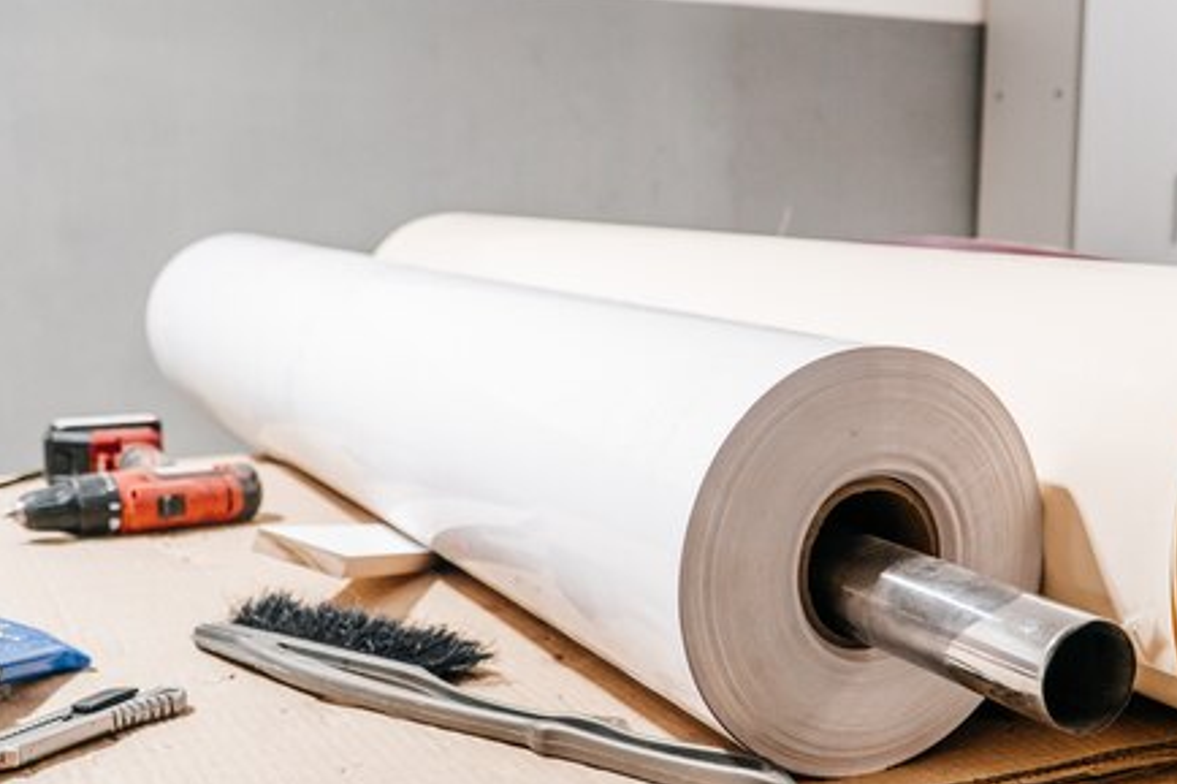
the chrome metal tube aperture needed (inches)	1.9
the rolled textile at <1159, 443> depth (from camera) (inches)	42.5
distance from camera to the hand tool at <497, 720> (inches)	42.6
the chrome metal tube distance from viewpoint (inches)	38.9
